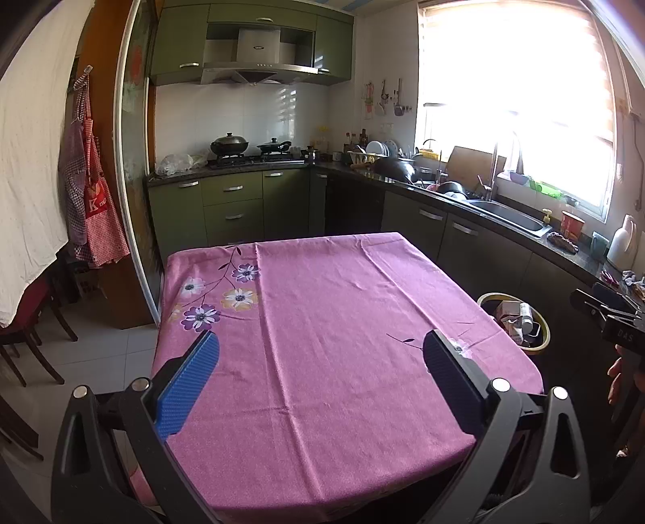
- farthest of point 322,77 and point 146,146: point 322,77
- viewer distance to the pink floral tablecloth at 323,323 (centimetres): 40
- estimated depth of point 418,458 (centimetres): 19
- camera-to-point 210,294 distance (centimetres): 45
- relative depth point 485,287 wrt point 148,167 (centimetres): -66
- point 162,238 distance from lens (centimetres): 158
